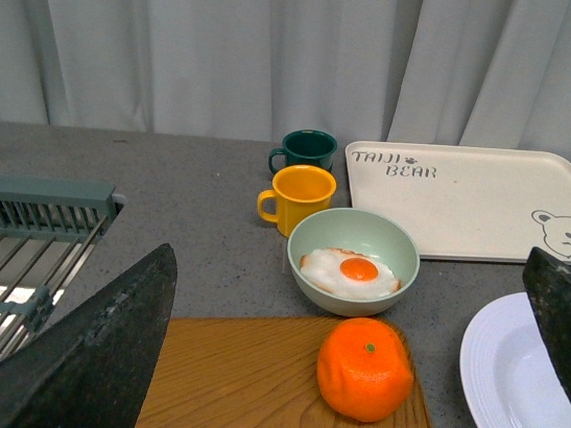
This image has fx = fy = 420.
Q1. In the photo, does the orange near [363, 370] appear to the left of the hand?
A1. No.

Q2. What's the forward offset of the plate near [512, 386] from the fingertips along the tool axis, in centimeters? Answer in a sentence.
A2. Along where the gripper points, the separation between its tips and the plate near [512, 386] is 14.3 cm.

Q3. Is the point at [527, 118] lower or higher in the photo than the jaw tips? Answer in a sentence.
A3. In the photo, the point at [527, 118] appears higher than the jaw tips.

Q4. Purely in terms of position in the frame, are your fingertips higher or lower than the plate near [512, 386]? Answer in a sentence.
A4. The fingertips are higher in the frame.

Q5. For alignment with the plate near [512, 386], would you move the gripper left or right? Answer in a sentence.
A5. With the gripper as reference, the plate near [512, 386] sits to the right.

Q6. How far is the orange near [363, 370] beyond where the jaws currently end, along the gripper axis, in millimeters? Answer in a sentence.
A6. The forward distance from the fingertips along the gripper's pointing direction to the orange near [363, 370] is 116 mm.

